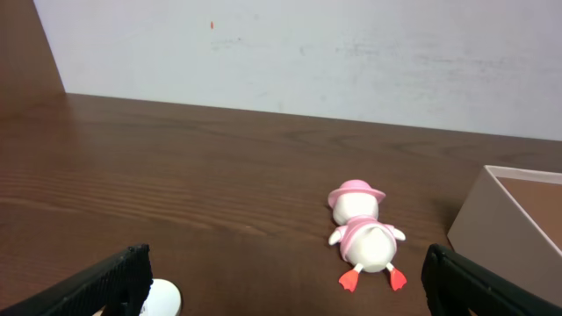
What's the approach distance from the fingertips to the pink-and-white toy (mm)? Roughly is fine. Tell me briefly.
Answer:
Still 139mm.
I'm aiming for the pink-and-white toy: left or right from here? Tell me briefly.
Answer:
Going by the photo, right.
